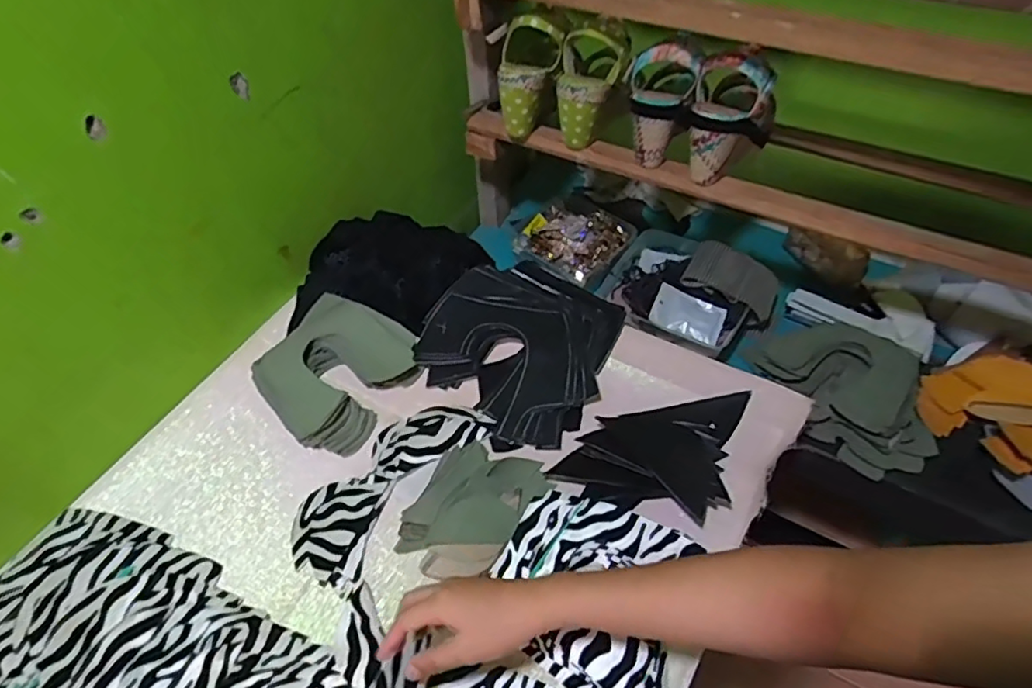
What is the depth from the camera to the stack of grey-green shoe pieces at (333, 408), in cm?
68.8
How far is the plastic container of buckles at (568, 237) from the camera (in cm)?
96.8
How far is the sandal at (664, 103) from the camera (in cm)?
71.5
